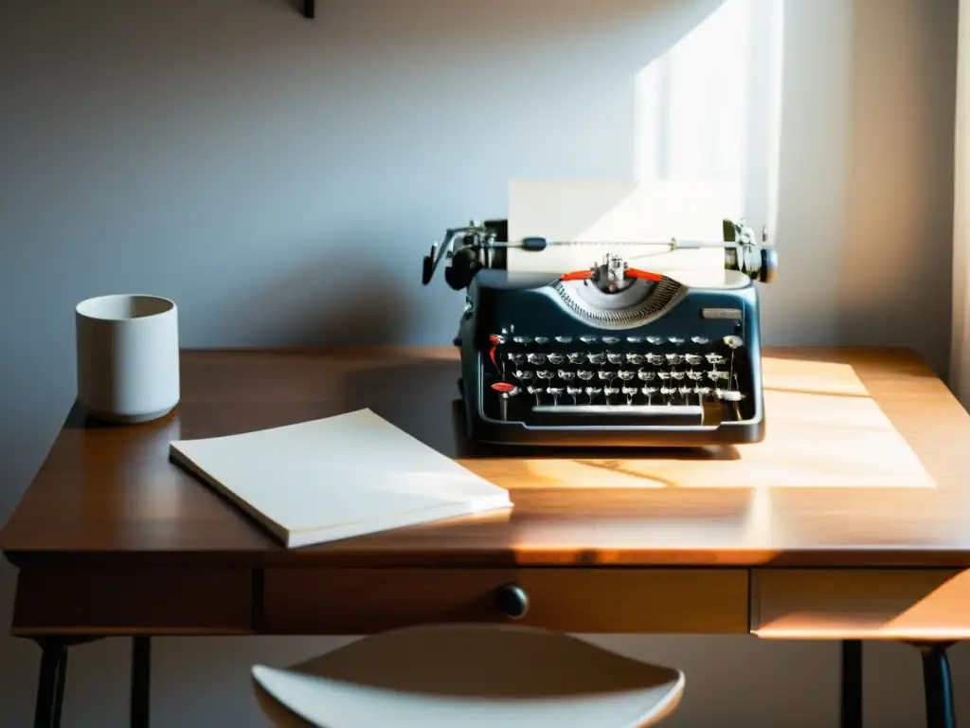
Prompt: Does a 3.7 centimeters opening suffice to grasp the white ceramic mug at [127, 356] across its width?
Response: No.

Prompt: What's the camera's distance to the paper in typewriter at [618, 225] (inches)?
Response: 71.2 inches.

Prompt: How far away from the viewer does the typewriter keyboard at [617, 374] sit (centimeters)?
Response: 175.0 centimeters.

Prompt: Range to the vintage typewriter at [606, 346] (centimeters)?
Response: 174.8 centimeters.

